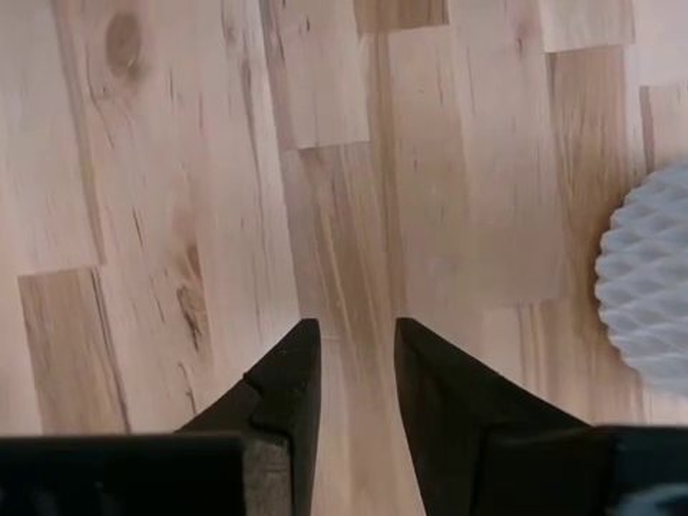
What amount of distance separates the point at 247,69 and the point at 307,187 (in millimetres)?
62

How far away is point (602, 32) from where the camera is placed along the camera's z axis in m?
0.23

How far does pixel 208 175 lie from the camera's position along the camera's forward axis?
218 mm

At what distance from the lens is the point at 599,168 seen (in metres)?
0.23

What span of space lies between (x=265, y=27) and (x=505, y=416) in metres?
0.21

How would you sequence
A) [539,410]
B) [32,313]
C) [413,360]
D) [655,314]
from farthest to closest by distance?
[32,313], [655,314], [413,360], [539,410]

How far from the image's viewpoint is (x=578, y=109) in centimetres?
23.0

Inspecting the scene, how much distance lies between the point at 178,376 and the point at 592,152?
22.8 centimetres

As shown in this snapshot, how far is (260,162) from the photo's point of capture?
0.22 m

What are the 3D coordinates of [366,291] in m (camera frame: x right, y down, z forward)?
(0.010, 0.016, 0.226)

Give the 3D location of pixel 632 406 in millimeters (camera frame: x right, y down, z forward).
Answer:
(143, 74, 238)

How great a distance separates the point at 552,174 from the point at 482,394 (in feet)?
0.62

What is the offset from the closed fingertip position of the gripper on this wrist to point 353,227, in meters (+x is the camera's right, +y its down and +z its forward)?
(0.000, -0.034, 0.115)

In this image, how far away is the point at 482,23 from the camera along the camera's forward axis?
8.87 inches

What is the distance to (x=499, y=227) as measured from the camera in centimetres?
22.9

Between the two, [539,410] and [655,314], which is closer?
[539,410]

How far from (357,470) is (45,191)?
0.663ft

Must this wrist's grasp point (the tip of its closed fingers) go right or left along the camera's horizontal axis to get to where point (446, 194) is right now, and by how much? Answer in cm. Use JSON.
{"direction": "right", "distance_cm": 4.5}

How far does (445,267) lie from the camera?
22.8cm

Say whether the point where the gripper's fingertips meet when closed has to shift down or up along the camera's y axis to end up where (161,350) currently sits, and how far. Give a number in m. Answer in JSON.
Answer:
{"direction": "down", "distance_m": 0.025}

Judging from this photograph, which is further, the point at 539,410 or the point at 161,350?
the point at 161,350

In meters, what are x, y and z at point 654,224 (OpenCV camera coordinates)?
(0.128, -0.014, 0.199)

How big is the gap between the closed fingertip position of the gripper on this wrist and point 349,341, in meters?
0.12

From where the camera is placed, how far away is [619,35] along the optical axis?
23.0 cm

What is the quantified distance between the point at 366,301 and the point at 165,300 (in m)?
0.10

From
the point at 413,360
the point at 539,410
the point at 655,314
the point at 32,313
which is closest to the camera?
the point at 539,410

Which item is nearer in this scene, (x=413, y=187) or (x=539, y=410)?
(x=539, y=410)
